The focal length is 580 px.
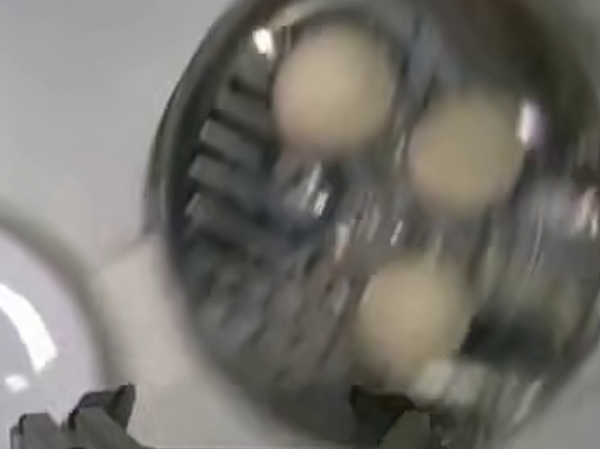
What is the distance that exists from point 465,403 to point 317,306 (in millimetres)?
109

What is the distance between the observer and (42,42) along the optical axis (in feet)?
1.53

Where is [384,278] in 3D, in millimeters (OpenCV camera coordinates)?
(55, 37, 392)

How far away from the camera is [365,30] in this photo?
38.9 cm

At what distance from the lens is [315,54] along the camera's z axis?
372 mm

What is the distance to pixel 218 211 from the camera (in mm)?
365

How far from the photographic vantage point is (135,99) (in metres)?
0.49

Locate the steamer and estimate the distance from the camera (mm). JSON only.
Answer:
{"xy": [220, 202], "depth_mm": 366}

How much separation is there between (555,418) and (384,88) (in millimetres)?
425

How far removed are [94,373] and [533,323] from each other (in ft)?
1.11

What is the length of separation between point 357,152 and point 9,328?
313 mm

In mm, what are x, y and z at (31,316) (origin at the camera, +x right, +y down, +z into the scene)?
(-222, 76, 445)

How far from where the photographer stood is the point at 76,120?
474 mm

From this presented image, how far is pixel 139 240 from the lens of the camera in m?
0.49

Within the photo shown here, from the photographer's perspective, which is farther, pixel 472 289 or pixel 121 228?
pixel 121 228

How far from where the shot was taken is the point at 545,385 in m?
0.36

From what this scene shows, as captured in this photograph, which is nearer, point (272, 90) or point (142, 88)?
point (272, 90)

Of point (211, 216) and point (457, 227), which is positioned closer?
point (211, 216)
